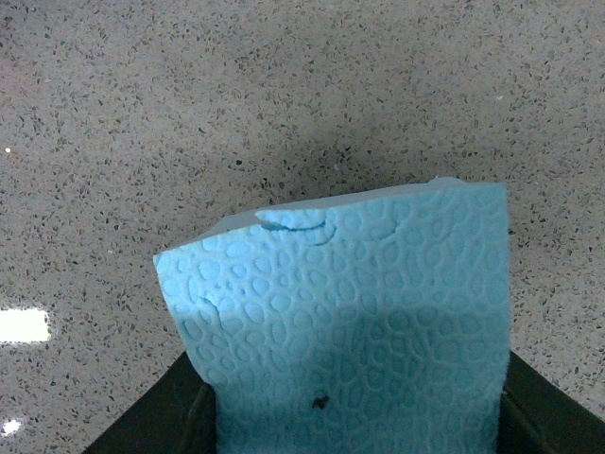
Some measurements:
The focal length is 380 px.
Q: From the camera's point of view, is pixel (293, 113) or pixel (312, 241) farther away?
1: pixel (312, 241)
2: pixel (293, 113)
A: 2
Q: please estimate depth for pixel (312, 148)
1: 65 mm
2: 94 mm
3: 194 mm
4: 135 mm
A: 3
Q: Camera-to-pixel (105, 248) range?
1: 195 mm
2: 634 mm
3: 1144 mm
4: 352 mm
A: 1
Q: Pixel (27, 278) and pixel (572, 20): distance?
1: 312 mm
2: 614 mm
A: 1
